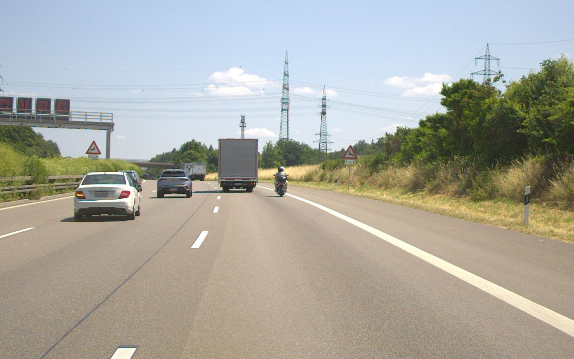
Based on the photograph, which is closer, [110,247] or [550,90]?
[110,247]

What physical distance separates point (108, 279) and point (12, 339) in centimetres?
542

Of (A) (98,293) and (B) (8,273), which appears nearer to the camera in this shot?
(A) (98,293)

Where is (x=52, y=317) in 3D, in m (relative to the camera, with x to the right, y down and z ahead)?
(-2.38, 1.39, 11.55)

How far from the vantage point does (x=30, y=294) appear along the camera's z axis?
13721 millimetres

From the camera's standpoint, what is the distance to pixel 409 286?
14.7m

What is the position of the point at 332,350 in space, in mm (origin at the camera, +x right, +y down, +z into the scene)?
(381, 1423, 9514)

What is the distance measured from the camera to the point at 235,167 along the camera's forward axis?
72.8 meters

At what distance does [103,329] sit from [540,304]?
197 inches

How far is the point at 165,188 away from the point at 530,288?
44.5m

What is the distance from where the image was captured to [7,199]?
46.3 meters

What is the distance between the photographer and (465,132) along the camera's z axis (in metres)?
63.6

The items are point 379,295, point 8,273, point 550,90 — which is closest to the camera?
point 379,295

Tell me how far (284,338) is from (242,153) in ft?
206

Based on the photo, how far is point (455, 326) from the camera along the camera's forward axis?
11.0 meters

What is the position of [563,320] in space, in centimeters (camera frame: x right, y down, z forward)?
(278, 141, 1143)

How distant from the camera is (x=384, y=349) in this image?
962 cm

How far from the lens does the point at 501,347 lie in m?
9.69

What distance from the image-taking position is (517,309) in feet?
40.4

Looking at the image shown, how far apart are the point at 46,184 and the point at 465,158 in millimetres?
22403

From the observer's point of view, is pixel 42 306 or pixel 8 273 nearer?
pixel 42 306

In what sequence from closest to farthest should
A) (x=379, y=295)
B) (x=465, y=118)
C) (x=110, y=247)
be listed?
(x=379, y=295) → (x=110, y=247) → (x=465, y=118)

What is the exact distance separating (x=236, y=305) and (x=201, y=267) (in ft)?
15.9
